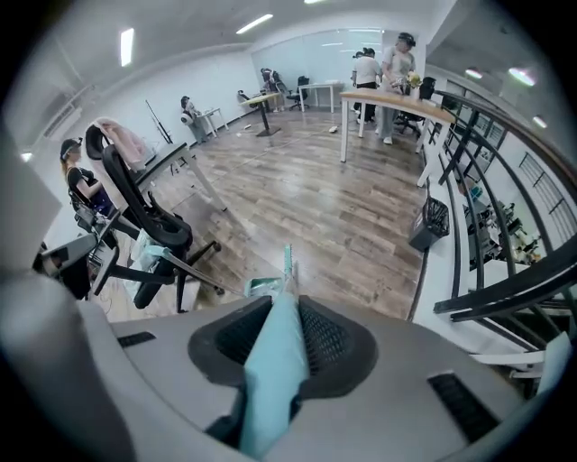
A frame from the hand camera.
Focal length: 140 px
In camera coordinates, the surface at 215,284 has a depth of two feet.
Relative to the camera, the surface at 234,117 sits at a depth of fourteen feet.
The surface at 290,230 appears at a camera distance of four feet.
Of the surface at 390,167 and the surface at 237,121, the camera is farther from the surface at 237,121.
